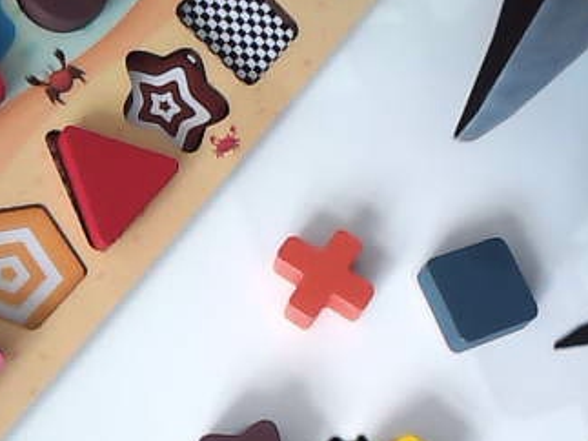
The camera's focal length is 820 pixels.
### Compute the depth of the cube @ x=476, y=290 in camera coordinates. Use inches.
approx. 13.0 inches

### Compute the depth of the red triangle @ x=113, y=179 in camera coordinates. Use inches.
approx. 11.5 inches

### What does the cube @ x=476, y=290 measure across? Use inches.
approx. 1.6 inches

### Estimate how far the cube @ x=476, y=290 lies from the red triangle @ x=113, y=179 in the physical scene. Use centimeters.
approx. 14.2 centimeters

